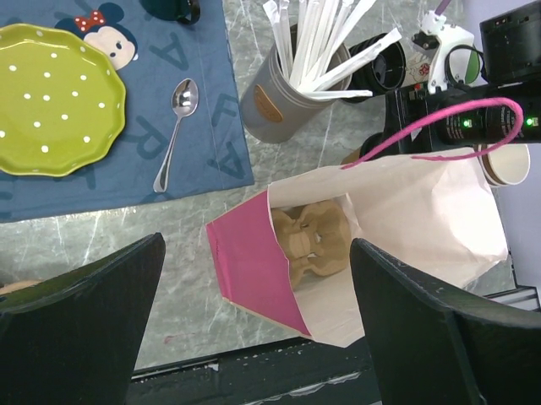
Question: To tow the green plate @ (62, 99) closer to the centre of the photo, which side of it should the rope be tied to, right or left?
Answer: Right.

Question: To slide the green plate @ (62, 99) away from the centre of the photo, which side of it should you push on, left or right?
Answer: Right.

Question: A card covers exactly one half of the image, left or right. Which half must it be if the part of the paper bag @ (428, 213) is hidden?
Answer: Right.

